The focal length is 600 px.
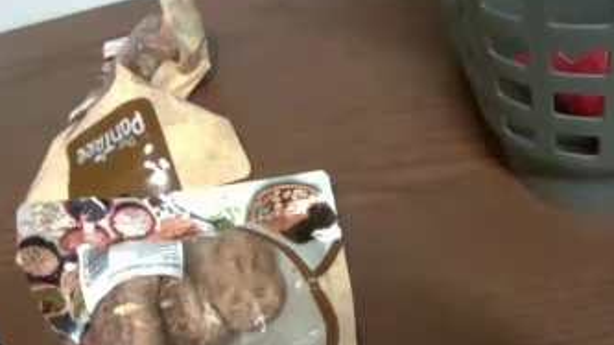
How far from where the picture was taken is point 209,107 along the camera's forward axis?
17.17 inches

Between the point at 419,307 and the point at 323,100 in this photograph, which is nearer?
the point at 419,307

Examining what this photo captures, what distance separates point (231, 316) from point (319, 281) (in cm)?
4.8

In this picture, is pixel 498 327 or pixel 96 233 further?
pixel 96 233

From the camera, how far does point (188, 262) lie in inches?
10.46

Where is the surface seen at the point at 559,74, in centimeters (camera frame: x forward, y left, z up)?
(23.0, -9.6, 3.7)

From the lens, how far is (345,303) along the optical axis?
0.284m

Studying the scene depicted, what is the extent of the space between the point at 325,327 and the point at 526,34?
14.9 centimetres

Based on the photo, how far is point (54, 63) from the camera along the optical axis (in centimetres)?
55.0

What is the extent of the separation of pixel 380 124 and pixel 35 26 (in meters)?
0.435

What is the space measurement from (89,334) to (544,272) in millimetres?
203

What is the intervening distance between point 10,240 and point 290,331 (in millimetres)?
212

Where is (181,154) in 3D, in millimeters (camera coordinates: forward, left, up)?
(356, 75, 11)

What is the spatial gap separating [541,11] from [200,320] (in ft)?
0.592

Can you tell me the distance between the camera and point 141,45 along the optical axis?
417 mm

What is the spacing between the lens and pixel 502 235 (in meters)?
0.297

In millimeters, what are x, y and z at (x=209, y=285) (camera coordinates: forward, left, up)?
(265, 43, -49)

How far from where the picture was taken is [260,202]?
1.018ft

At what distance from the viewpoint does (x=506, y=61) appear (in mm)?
239

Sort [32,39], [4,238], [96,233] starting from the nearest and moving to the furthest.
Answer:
[96,233] → [4,238] → [32,39]

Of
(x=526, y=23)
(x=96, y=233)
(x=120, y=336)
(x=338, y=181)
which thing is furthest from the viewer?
(x=338, y=181)

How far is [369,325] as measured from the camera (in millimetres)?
278

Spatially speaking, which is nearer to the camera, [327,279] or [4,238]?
[327,279]
